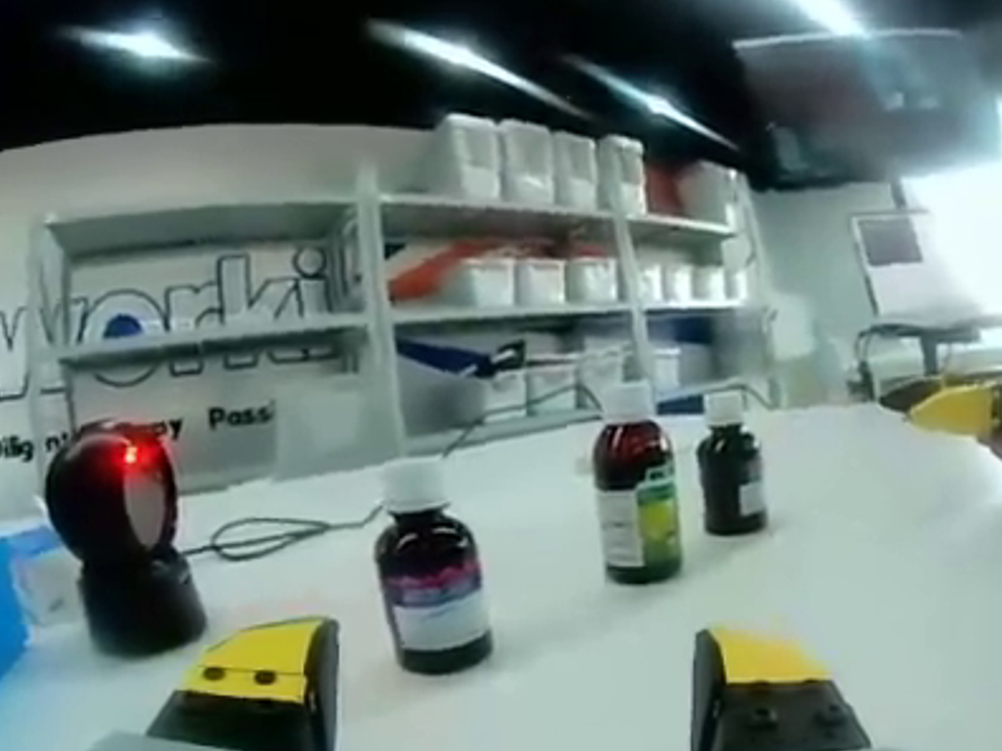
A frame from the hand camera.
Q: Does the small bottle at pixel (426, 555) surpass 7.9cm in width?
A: no
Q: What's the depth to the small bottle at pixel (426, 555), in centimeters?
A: I'd say 22cm.
